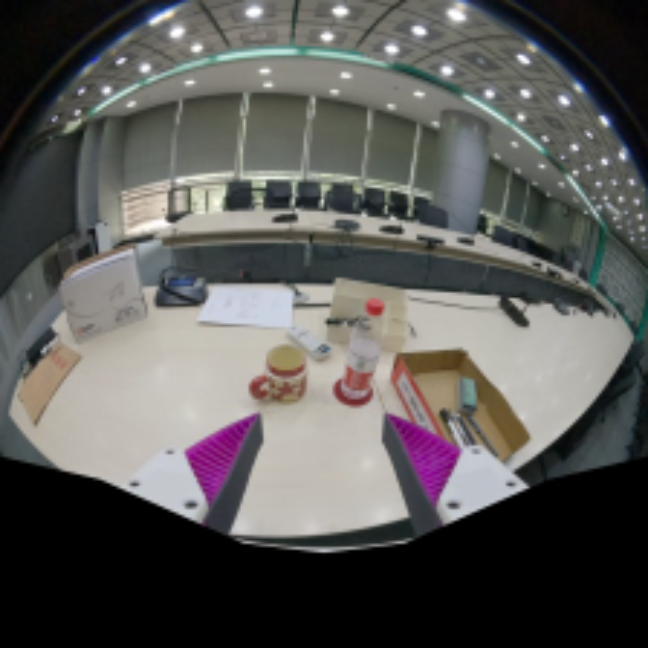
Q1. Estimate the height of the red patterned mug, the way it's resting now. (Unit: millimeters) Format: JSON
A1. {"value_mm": 93}

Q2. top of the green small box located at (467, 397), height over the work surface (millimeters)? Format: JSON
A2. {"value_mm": 35}

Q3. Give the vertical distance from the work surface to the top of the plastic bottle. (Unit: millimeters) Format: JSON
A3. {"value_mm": 222}

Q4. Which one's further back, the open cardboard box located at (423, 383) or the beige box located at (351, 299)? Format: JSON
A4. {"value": "beige box"}

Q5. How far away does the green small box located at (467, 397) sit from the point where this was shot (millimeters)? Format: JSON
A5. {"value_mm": 510}

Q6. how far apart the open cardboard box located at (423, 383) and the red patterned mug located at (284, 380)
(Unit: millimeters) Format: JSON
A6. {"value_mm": 347}

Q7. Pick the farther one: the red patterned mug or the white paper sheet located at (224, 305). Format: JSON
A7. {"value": "white paper sheet"}

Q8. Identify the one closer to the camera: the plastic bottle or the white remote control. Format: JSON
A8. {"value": "plastic bottle"}

